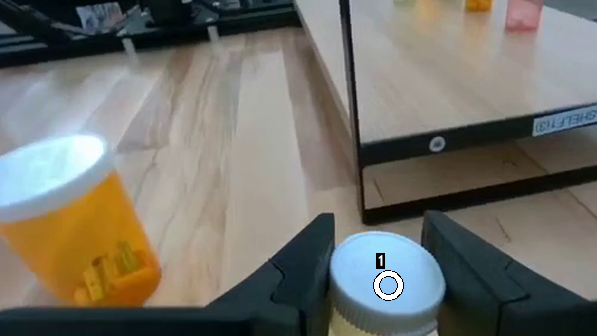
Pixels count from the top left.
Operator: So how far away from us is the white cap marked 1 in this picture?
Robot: ~8.2cm
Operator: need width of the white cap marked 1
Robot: ~2.4cm
